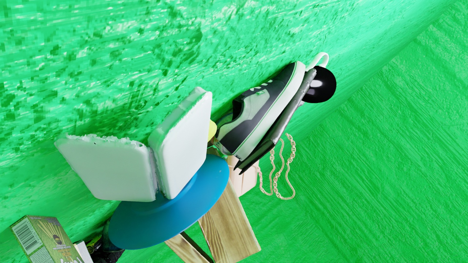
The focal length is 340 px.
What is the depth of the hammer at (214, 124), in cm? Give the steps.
Edge pixels: (207, 146), (303, 102)
True size across the view ≈ 25.3 cm
Size in the image = √((303 - 207)² + (146 - 102)²) = 106 px
Depth = focal length × true size / size in the image = 340 × 25.3 / 106 = 81.2 cm
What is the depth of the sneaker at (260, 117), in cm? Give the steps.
Edge pixels: (297, 61), (227, 155)
True size across the view ≈ 21.7 cm
Size in the image = √((297 - 227)² + (155 - 61)²) = 117 px
Depth = focal length × true size / size in the image = 340 × 21.7 / 117 = 63.1 cm
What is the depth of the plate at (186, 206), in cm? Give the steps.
Edge pixels: (109, 239), (229, 173)
True size across the view ≈ 22.8 cm
Size in the image = √((229 - 109)² + (239 - 173)²) = 137 px
Depth = focal length × true size / size in the image = 340 × 22.8 / 137 = 56.6 cm
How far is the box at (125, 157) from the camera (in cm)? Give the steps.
Edge pixels: (57, 148), (211, 93)
True size across the view ≈ 20.5 cm
Size in the image = √((211 - 57)² + (148 - 93)²) = 164 px
Depth = focal length × true size / size in the image = 340 × 20.5 / 164 = 42.5 cm
